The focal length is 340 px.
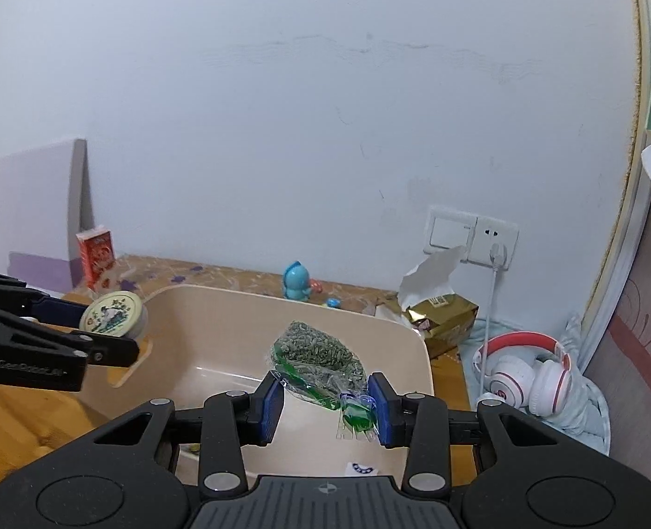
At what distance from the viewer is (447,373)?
0.454m

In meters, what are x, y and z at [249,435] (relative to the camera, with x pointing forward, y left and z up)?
(0.089, 0.022, -0.049)

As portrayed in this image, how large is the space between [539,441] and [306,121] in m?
0.603

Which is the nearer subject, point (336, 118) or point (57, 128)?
point (336, 118)

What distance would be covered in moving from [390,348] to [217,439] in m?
0.303

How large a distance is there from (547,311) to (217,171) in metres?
0.736

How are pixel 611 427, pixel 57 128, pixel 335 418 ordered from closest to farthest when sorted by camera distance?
1. pixel 335 418
2. pixel 611 427
3. pixel 57 128

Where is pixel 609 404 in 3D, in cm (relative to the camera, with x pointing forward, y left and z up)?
(46.5, -55.5, -25.2)

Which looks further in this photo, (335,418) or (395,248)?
(395,248)

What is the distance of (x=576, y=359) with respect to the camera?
0.559 m

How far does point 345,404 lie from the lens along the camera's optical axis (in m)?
0.129

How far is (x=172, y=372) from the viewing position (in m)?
0.386

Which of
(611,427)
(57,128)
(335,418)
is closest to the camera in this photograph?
(335,418)

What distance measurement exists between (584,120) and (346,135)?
17.83 inches

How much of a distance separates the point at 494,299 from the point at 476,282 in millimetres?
57

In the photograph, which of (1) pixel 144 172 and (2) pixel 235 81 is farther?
(1) pixel 144 172

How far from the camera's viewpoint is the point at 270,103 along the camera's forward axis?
0.580 meters

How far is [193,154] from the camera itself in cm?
64.0

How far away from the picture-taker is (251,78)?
56.5 centimetres

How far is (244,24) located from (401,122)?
34.5 centimetres

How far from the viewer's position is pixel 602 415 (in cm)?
42.6

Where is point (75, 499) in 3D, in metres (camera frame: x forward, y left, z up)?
(0.038, 0.045, -0.040)
